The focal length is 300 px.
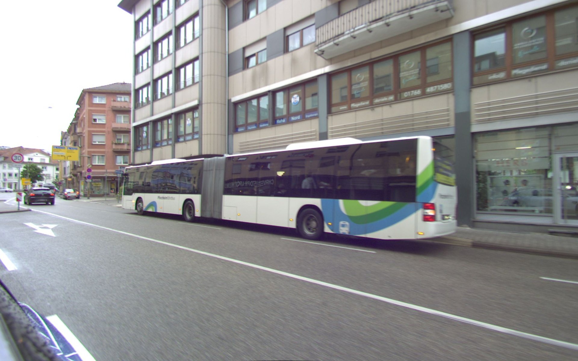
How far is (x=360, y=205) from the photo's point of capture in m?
7.80

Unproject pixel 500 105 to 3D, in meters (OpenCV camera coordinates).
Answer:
(7.19, -2.40, 10.00)

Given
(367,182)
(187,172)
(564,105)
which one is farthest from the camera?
(187,172)

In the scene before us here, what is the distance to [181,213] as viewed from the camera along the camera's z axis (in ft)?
44.8

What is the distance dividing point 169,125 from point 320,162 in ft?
52.8

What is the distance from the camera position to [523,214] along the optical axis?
983 centimetres

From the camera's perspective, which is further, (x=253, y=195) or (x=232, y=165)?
(x=232, y=165)

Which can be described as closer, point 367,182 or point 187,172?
point 367,182

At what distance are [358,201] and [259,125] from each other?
11.4 meters

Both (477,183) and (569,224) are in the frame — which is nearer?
(569,224)

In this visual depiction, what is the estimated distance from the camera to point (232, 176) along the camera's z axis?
11.5 meters

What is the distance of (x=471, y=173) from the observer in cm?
1080

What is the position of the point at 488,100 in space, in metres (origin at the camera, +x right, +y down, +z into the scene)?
(6.93, -2.62, 10.20)

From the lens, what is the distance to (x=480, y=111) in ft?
34.0

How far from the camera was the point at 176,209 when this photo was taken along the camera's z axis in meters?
14.0

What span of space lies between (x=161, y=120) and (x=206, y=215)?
1448 cm

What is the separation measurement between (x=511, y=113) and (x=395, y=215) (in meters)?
6.18

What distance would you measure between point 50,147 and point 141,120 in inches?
772

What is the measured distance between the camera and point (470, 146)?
1057 centimetres

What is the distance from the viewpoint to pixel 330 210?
840 cm

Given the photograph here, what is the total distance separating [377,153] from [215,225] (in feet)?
25.4

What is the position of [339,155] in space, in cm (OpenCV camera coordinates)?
(154, -65, 841)

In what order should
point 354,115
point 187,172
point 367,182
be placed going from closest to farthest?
point 367,182 → point 354,115 → point 187,172
